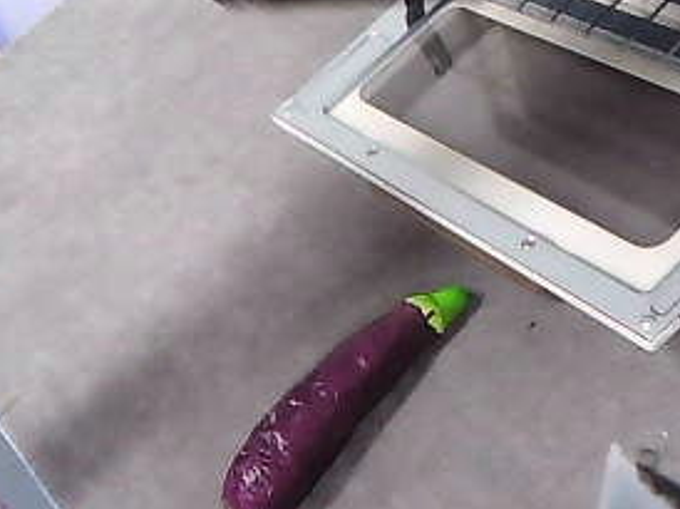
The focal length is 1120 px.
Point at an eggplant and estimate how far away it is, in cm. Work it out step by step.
Pixel: (333, 403)
Edge pixels: (313, 370), (365, 416)
Size in pixels = √((365 - 313)² + (416 - 370)²) = 69 px
True size ≈ 3.5 cm
Distance from the camera = focal length × true size / size in pixels = 1120 × 3.5 / 69 = 56.8 cm
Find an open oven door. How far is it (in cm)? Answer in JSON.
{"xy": [562, 162], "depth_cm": 63.0}
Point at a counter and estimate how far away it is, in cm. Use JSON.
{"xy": [162, 274], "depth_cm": 71.6}
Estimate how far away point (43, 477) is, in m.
0.661
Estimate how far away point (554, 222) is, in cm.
55.6
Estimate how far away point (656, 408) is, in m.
0.526
